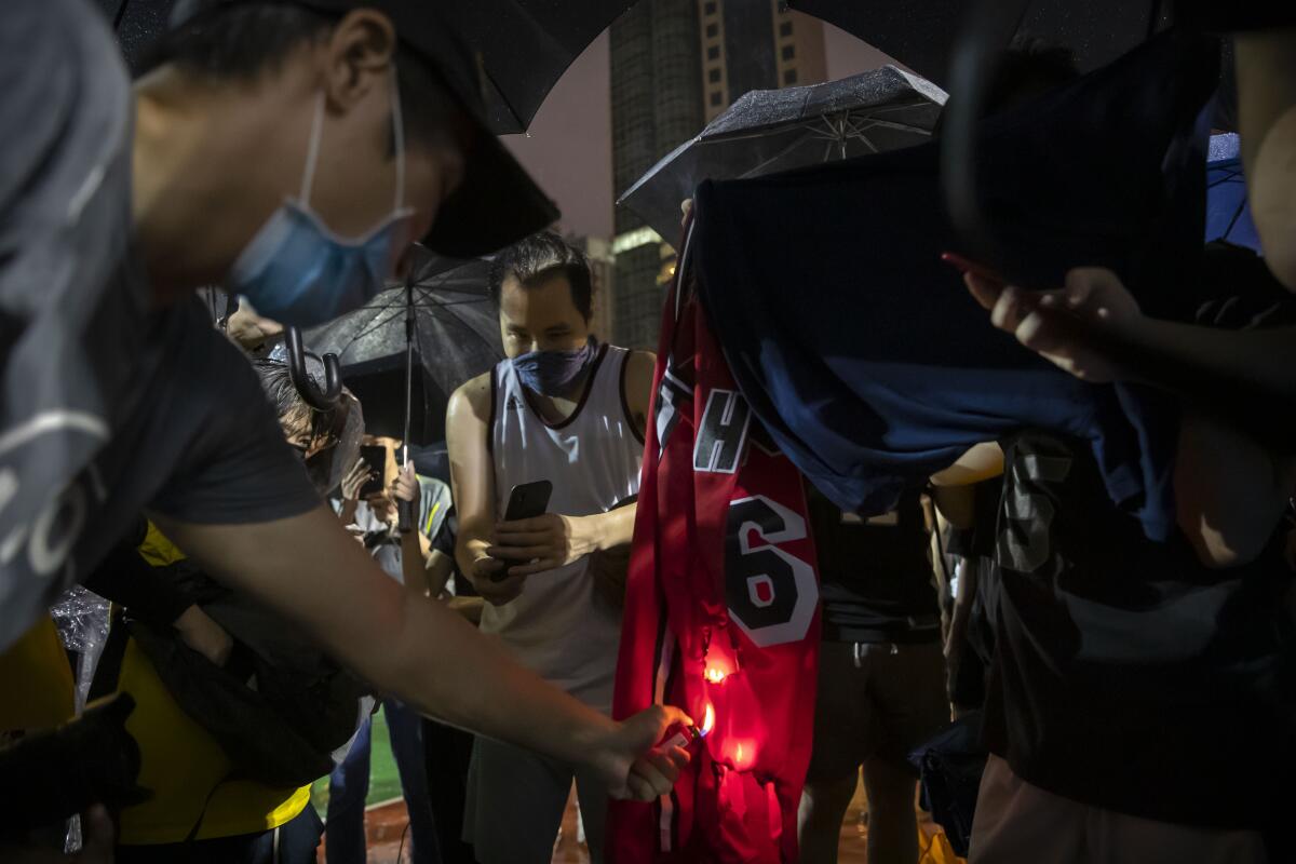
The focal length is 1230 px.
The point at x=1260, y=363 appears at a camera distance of 1068 millimeters.
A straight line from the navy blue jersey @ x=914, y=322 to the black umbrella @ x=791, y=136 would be 1647 millimeters long.
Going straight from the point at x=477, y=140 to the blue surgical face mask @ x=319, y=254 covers 188 millimeters.
